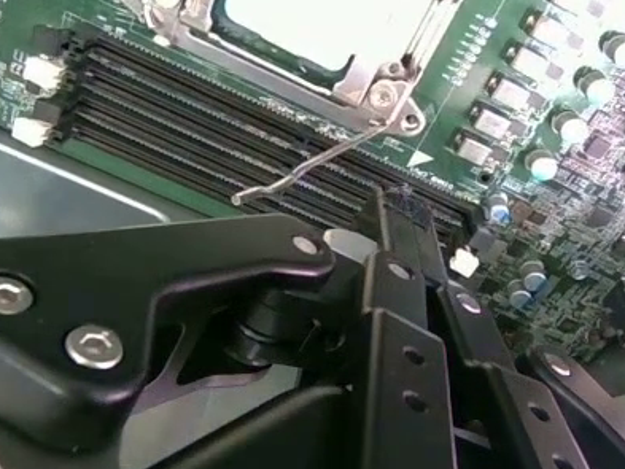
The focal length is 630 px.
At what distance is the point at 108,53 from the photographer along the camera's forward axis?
197 mm

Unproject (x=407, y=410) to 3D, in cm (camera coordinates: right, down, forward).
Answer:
(1.3, 2.3, 8.1)

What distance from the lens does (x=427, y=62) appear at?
18.8 cm

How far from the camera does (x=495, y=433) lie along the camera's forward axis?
9.1 cm

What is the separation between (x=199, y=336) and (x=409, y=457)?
44 millimetres

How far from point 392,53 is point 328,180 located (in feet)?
0.157

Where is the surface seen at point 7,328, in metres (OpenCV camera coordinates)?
(-0.034, 0.010, 0.071)

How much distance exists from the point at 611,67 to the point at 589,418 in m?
0.124

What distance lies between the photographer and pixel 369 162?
0.209 m

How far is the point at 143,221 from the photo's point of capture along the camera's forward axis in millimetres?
217

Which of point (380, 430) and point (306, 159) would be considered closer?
point (380, 430)

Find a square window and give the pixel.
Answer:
[277,45]

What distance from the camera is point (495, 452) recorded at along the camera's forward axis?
88mm

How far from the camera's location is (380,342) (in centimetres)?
9.3

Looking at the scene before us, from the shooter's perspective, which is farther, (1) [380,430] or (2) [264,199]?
(2) [264,199]

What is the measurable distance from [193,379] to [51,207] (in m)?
0.123

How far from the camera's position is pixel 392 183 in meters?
0.212
